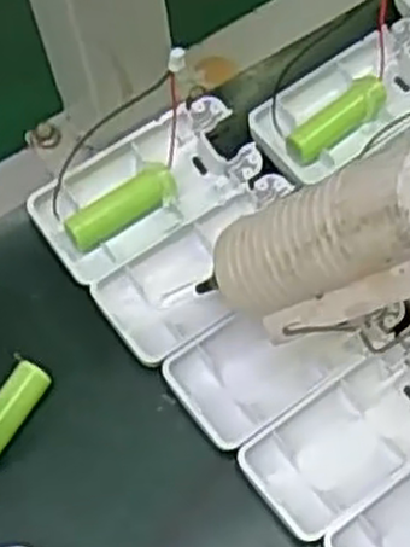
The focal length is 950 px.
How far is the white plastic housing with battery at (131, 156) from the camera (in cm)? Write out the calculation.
Edge pixels: (38, 229), (232, 112)
True size: about 9.6 cm
Apparent size = sqrt((232 - 38)^2 + (229 - 112)^2) = 227 px
Depth = focal length * true size / apparent size = 950 * 9.6 / 227 = 40.2 cm
